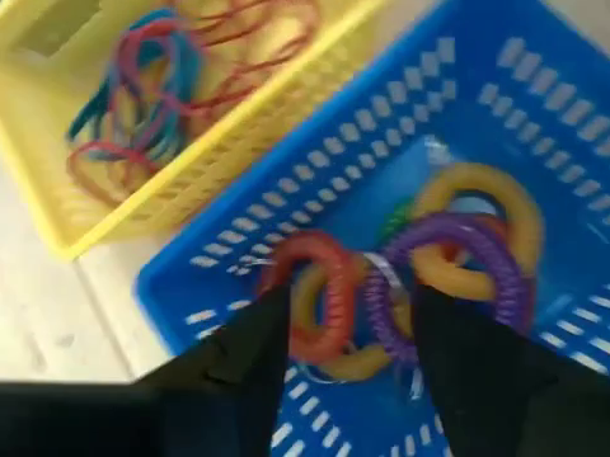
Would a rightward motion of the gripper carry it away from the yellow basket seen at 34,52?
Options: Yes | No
Yes
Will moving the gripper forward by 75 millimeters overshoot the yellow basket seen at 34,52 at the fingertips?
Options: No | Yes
No
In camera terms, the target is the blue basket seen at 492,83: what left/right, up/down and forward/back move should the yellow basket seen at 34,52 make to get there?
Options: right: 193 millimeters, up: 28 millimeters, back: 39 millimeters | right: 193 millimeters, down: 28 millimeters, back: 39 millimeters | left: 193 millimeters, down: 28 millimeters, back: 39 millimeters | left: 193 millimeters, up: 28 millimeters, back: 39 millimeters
right: 193 millimeters, down: 28 millimeters, back: 39 millimeters
